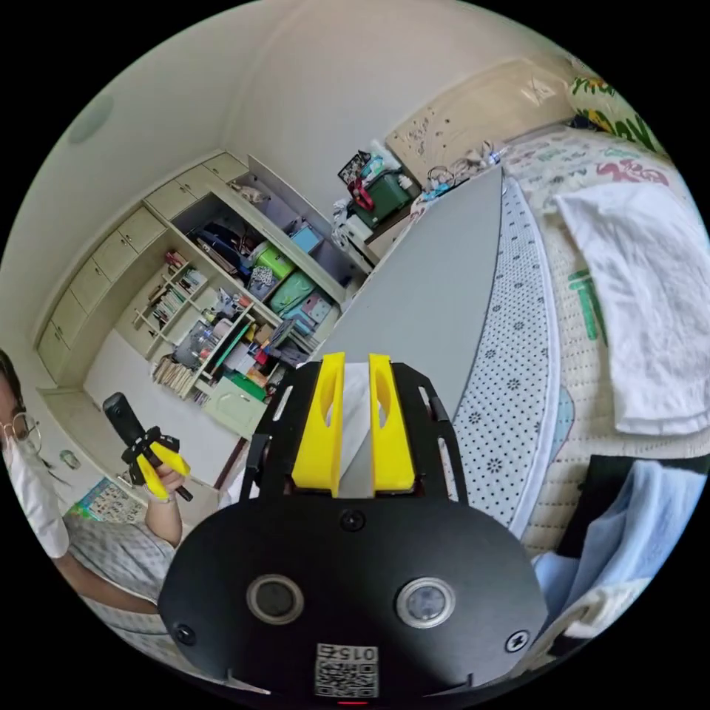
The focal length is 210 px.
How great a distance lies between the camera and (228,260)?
2.671 m

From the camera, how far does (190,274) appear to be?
2.782 metres

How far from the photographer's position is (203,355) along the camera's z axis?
2.684 meters

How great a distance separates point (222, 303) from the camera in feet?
10.129

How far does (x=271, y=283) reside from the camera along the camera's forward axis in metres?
3.105

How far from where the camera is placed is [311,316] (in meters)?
3.566

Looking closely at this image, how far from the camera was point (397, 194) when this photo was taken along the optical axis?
200.9 cm

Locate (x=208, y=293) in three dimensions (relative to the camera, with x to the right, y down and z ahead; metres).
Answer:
(-2.705, -1.297, 3.102)

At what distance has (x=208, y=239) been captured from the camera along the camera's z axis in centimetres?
249.2

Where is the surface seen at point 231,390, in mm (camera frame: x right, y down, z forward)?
(-1838, 375, 2733)

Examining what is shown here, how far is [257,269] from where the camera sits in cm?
300.8
